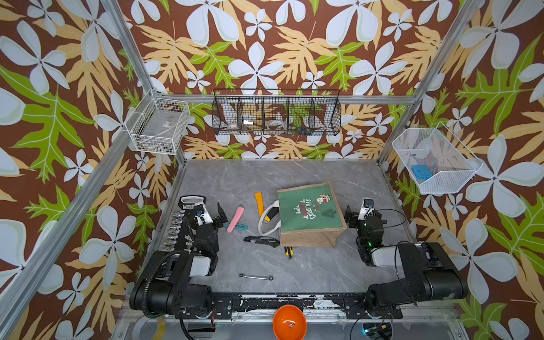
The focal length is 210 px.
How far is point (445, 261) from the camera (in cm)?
47.3
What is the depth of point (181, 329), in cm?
69.0
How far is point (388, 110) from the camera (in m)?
1.015
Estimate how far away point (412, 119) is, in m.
1.000
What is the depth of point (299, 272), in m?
0.837
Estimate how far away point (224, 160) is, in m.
1.238
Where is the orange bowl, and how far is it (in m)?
(289, 323), 0.716 m
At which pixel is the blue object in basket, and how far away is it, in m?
(422, 172), 0.815 m
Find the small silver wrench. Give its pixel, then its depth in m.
(271, 278), 0.819 m
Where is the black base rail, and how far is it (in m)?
(348, 306), 0.753 m
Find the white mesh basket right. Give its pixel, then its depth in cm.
(438, 162), 82.8 cm
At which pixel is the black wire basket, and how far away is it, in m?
(250, 112), 1.012 m
